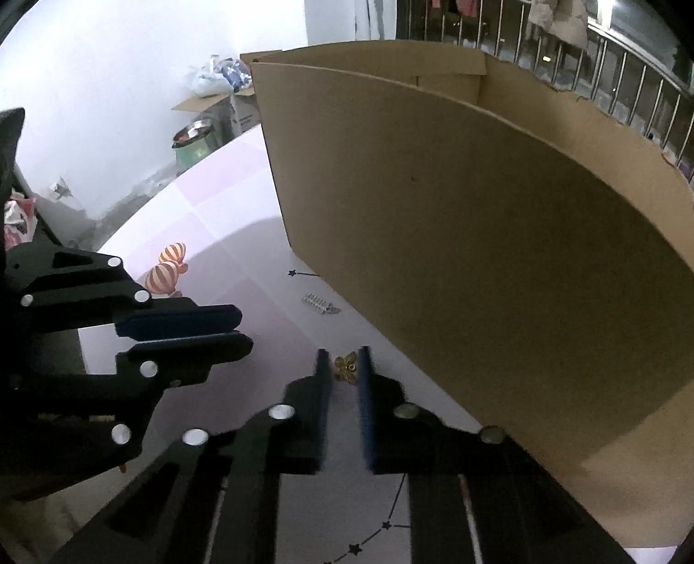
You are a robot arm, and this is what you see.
Q: Which of the spot at (373, 240) and the gold butterfly charm near (347, 368) is the camera farther from?
A: The gold butterfly charm near (347, 368)
Q: distance from camera to the spot at (194, 366) (inches)? Roughly is fine. Spell it out.
A: Four inches
Q: Work out which of the spot at (299, 323) and the spot at (403, 476) is closer to the camera.
A: The spot at (403, 476)
Q: dist the spot at (299, 323) to the spot at (373, 240) (inches)? Roughly is fine. Spell it out.
A: Three inches
Q: From the camera's viewpoint, is the spot at (389, 509) closer in than the spot at (405, 350)? Return a boolean.
A: True
Q: What distance separates the spot at (250, 400) from the camera (inches)? Roughly is fine. Spell it out.
A: Five inches
Q: How much distance lies between the spot at (250, 400) and the gold butterfly charm near (347, 368), point to point (inches)? Roughly is fine. Spell it out.
A: Two inches
